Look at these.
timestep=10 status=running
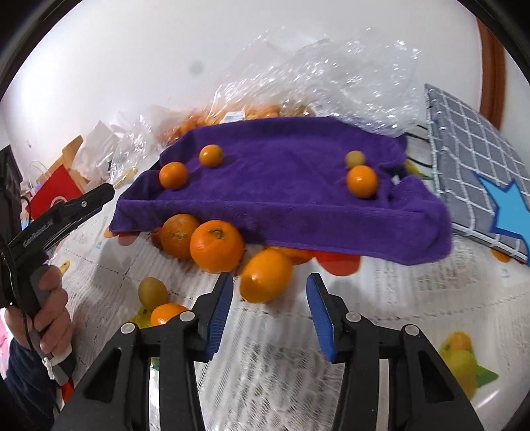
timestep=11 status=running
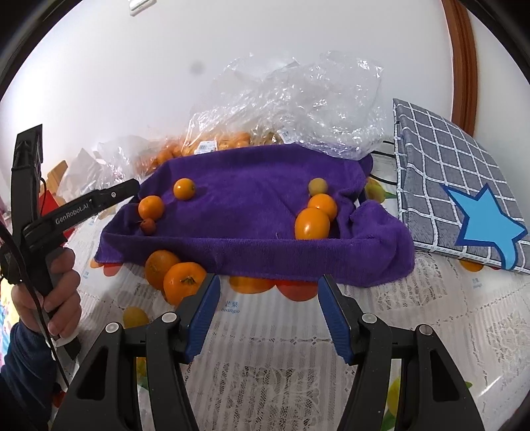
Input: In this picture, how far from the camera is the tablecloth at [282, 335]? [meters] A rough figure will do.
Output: 0.14 metres
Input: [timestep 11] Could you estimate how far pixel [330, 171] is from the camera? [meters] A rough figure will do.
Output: 0.27 metres
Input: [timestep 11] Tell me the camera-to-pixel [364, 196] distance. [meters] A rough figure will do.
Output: 0.19 metres
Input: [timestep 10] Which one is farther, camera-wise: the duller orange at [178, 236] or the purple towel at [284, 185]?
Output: The purple towel
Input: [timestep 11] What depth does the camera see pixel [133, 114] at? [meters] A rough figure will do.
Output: 0.45 metres
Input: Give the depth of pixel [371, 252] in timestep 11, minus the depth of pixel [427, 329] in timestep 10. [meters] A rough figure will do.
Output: 0.05 metres
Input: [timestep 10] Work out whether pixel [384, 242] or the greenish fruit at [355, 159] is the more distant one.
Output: The greenish fruit at [355, 159]
